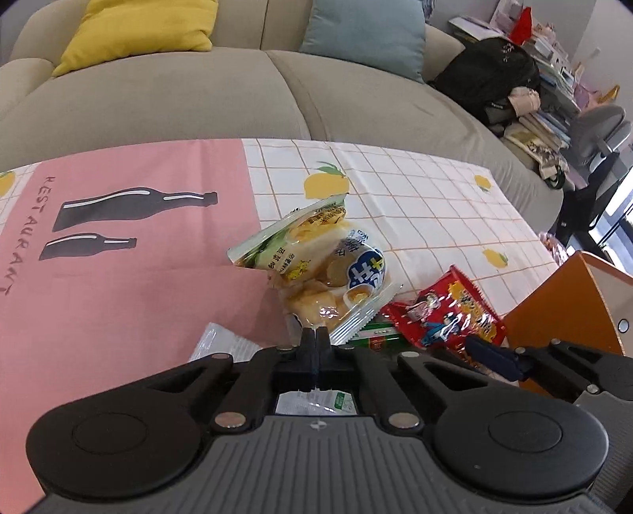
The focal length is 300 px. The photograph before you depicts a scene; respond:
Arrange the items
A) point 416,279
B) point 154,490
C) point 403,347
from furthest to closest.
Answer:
1. point 416,279
2. point 403,347
3. point 154,490

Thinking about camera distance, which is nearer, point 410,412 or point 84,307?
point 410,412

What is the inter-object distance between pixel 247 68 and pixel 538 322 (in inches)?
27.19

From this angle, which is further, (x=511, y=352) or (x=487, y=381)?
(x=511, y=352)

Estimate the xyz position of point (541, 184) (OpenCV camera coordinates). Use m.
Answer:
(0.734, -0.259, 0.728)

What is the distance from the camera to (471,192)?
0.424m

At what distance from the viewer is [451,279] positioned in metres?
0.243

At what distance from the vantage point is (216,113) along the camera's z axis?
15.16 inches

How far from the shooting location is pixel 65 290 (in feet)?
0.547

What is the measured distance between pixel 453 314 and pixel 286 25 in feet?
3.357

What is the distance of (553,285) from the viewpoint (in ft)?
0.659

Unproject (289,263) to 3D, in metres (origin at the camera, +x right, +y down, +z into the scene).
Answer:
(-0.017, 0.000, 0.176)

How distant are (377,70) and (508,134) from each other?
505mm

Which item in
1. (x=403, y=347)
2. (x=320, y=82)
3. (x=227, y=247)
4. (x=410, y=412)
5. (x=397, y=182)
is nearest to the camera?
(x=410, y=412)

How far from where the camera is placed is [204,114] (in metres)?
0.377

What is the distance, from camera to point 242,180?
29.6 centimetres

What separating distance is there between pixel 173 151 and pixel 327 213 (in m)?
0.236

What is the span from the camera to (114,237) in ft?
0.690

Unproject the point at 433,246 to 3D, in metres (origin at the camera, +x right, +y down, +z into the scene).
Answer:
(0.127, -0.019, 0.304)

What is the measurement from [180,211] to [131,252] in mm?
61

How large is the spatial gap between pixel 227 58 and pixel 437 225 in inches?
24.11

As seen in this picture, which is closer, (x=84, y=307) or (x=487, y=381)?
(x=487, y=381)

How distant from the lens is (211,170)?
0.967 ft
